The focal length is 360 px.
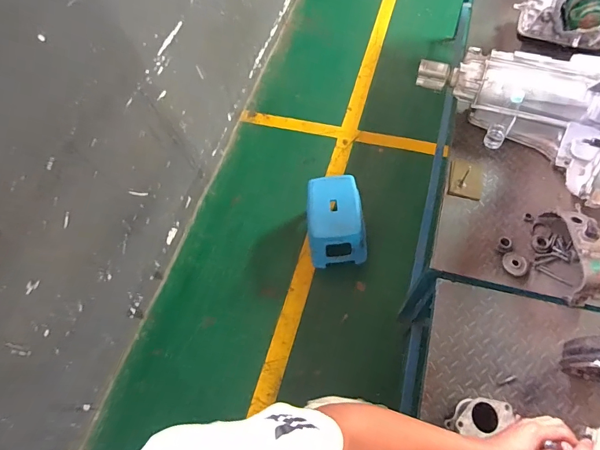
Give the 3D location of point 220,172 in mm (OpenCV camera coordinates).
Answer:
(-448, -306, 2165)

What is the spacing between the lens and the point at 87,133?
130.3 centimetres

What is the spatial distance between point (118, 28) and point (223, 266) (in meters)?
1.092

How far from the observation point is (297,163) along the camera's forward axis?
2090 millimetres

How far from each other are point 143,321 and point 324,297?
867 mm

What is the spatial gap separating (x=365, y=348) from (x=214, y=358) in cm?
74.1

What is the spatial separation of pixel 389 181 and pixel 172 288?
125.2cm

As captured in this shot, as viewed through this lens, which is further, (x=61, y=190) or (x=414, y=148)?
(x=414, y=148)

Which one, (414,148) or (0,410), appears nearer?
(0,410)

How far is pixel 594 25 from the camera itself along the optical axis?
1.218 metres

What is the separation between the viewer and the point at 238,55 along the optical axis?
220.7cm

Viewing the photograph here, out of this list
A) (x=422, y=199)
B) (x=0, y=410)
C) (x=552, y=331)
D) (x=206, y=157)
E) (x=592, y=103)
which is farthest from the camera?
(x=206, y=157)

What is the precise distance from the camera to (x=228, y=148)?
223.7 cm

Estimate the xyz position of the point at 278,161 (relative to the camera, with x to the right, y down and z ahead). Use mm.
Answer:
(-114, -364, 2119)

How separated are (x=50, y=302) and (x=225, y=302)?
0.728 meters

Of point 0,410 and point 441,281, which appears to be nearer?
point 441,281

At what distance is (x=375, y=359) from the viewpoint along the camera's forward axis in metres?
1.649

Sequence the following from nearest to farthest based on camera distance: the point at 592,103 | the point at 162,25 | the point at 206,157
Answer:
the point at 592,103, the point at 162,25, the point at 206,157

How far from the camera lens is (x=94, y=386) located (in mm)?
1600

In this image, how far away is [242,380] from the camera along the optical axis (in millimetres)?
1885

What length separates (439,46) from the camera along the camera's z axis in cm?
229.0

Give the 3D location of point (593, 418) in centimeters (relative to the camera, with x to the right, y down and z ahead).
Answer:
(73.0, 48.1, 83.6)

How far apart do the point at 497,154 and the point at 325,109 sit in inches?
67.08
